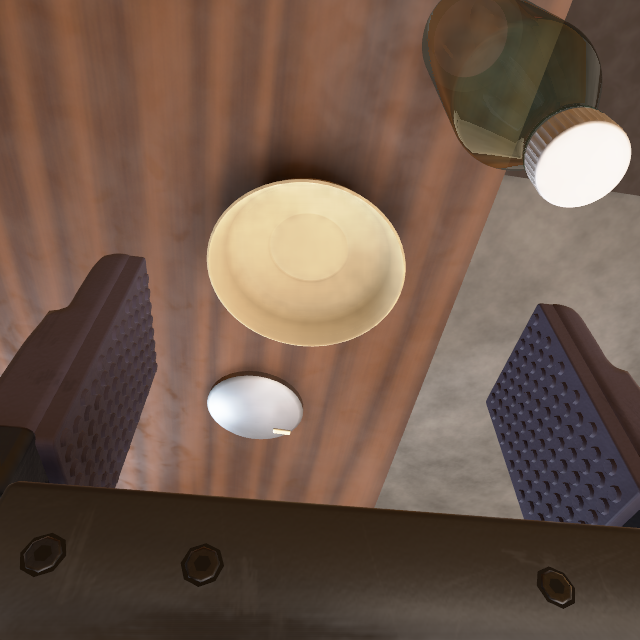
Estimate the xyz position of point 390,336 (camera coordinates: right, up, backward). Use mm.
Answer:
(79, -19, -562)

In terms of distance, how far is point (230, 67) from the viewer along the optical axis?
1.291ft

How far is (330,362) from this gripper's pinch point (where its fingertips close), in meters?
0.465

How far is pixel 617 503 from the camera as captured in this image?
89 millimetres

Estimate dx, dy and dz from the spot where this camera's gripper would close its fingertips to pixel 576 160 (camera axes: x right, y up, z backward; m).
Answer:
(0.091, 0.064, -0.054)

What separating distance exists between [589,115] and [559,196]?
3.0cm

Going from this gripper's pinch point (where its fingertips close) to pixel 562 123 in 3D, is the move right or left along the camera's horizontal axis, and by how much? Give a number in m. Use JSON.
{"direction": "right", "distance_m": 0.085}

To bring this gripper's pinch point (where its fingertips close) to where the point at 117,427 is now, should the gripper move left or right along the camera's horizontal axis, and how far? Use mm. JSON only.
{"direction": "left", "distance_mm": 47}

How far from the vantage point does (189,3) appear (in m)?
0.367

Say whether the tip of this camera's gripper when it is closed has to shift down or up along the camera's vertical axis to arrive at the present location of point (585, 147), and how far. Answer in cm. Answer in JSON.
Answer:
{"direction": "up", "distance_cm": 6.7}

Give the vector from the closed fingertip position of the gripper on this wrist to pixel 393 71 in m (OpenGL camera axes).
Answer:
(0.053, 0.198, -0.257)

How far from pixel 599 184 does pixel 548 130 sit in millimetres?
29

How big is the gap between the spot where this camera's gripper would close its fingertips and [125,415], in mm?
54

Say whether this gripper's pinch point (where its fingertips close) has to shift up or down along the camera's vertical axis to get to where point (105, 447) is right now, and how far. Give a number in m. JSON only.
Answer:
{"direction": "down", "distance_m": 0.021}

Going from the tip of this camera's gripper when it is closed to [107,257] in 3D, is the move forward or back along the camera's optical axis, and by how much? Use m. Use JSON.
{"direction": "back", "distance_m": 0.020}

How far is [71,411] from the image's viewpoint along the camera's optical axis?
0.266 ft

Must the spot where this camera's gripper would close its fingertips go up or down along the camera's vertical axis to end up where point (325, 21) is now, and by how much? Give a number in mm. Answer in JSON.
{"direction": "up", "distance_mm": 226}

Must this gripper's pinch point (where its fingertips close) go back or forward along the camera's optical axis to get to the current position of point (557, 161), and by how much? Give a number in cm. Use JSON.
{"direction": "forward", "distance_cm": 5.4}

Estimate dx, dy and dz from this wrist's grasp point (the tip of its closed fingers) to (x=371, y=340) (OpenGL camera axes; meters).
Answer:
(0.054, -0.019, -0.436)

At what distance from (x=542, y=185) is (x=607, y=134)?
0.086ft
